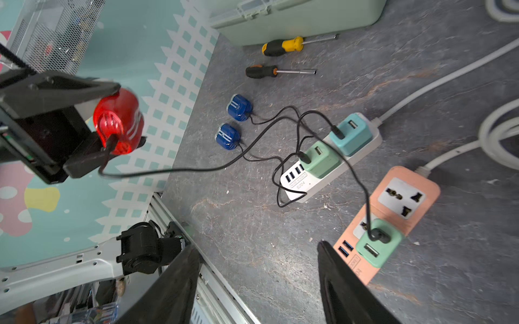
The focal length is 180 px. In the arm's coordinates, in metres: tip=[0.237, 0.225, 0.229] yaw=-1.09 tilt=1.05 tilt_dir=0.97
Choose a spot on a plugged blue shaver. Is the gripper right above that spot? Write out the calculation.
Plugged blue shaver: pixel (240, 106)
Where the gripper would land: (350, 250)
Error right in the image ≈ -0.194 m
Error up in the image ≈ 0.296 m
Image right, in the arm's axes = (cos(yaw), sin(yaw)) = (cos(-1.09), sin(-1.09)) = (0.462, -0.887)
Image up, in the arm's axes = (-sin(yaw), cos(yaw)) = (0.887, 0.462)
Move = error right × image right + error up × image up = -0.194 × (0.462, -0.887) + 0.296 × (0.887, 0.462) = (0.173, 0.309) m
New position = tip + move = (0.237, 0.225) + (0.173, 0.309) = (0.410, 0.534) m
Length of the move = √(0.173² + 0.309²) = 0.354 m
Lined up (within 0.02 m)? 0.354 ≥ 0.02, so no
